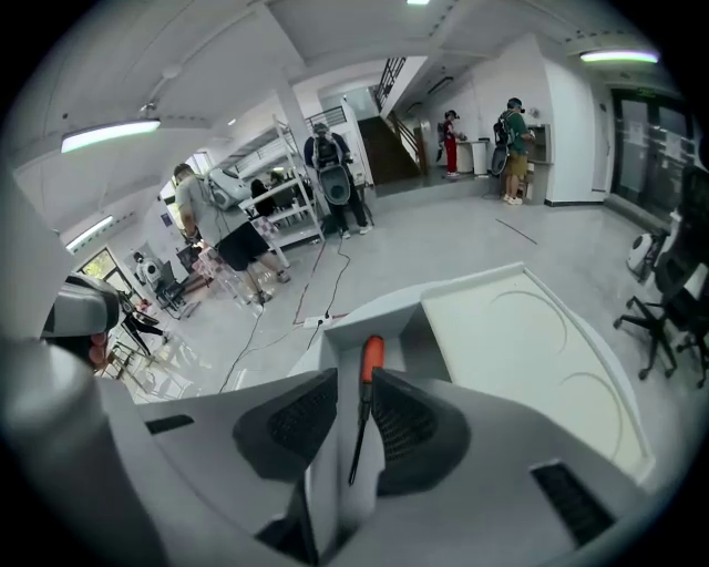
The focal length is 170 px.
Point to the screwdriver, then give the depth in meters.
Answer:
[369, 358], 0.187 meters

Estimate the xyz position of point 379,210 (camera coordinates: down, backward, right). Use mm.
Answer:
(-1288, -2662, 409)

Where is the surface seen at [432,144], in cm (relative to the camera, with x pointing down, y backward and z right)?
(-425.5, -382.5, 230.4)

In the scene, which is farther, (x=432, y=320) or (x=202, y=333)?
(x=202, y=333)

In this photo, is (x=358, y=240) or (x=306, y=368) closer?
(x=306, y=368)

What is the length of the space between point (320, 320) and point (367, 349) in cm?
104.8

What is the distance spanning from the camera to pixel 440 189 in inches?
93.14

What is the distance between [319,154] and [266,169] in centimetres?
113.2

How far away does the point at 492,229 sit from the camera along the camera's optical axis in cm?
146.2

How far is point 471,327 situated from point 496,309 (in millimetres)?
33

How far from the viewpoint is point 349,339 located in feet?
0.697

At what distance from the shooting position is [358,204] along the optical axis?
2.025m

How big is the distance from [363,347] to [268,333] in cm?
130.3

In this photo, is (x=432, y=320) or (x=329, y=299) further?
(x=329, y=299)

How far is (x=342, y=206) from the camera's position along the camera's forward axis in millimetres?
2131

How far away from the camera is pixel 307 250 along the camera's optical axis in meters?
2.344

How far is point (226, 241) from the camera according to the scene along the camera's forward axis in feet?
3.998

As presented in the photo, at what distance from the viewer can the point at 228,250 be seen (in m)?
1.263
